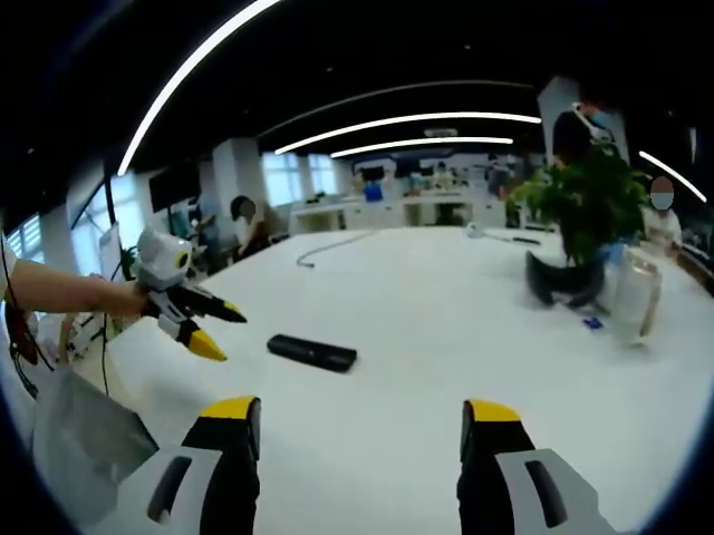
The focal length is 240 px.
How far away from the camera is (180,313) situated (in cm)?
22.9

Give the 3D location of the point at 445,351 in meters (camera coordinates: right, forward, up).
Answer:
(0.120, 0.297, -0.088)

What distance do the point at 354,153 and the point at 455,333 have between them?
578.9 centimetres

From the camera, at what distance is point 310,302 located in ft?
1.636

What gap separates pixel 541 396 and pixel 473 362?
10.4 cm

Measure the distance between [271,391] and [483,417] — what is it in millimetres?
265

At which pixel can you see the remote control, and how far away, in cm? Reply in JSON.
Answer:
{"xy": [311, 353], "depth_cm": 31.6}

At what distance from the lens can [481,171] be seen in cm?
436.0

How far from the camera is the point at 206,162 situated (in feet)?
10.179

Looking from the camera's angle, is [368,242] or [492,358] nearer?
[492,358]

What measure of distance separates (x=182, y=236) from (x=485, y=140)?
18.847 feet

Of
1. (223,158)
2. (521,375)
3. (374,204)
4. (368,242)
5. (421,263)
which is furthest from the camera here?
(223,158)

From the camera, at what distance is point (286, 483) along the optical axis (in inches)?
6.06

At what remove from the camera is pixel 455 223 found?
430.4 centimetres

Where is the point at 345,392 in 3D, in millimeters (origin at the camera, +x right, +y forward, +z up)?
(-14, 260, -125)

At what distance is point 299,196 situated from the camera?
5.071 metres

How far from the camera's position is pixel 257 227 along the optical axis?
7.342 ft

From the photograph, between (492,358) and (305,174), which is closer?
(492,358)
